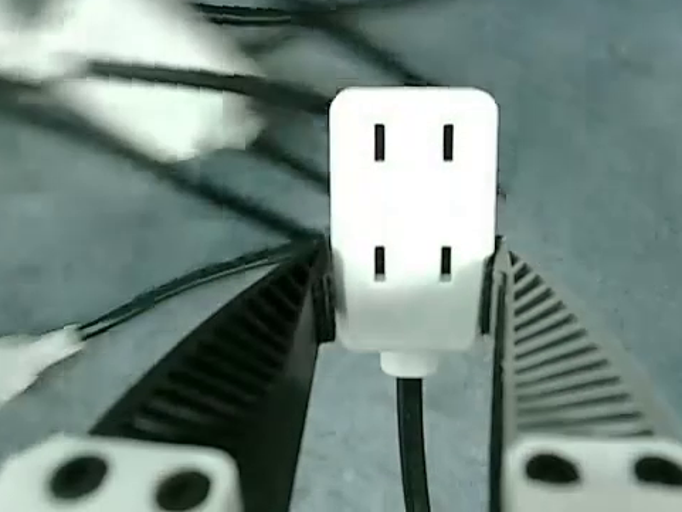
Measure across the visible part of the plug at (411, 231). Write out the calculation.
Physical size: about 3.2 cm
Endpoints: (331, 231), (494, 231)
Apparent size = 494 - 331 = 163 px
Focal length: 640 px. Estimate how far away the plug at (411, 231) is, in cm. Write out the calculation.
Depth = focal length * physical size / apparent size = 640 * 3.2 / 163 = 12.6 cm
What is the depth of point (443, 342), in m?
0.131
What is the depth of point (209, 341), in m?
0.100
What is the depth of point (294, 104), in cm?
18.9
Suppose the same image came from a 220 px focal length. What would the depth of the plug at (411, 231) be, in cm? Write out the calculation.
Depth = focal length * physical size / apparent size = 220 * 3.2 / 163 = 4.3 cm
